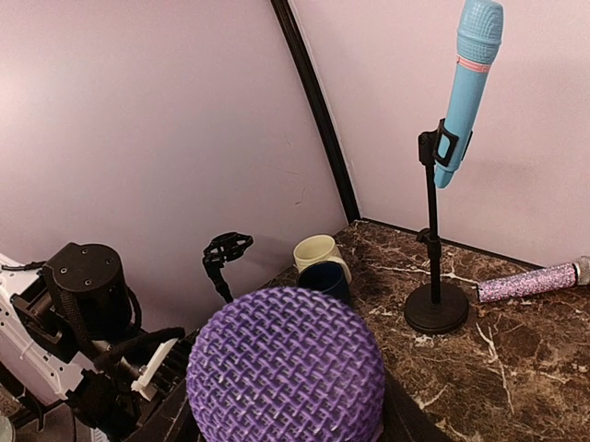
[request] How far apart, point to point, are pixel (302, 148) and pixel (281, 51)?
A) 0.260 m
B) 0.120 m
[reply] A) 0.260 m
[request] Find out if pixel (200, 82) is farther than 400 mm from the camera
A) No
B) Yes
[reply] B) Yes
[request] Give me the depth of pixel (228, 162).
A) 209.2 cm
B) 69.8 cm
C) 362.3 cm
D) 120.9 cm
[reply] B) 69.8 cm
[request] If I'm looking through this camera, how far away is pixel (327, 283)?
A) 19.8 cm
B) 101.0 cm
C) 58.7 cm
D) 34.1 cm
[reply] C) 58.7 cm
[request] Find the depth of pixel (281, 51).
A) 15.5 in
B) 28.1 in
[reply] B) 28.1 in
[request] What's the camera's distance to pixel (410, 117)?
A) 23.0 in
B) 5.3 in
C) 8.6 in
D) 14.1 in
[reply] A) 23.0 in
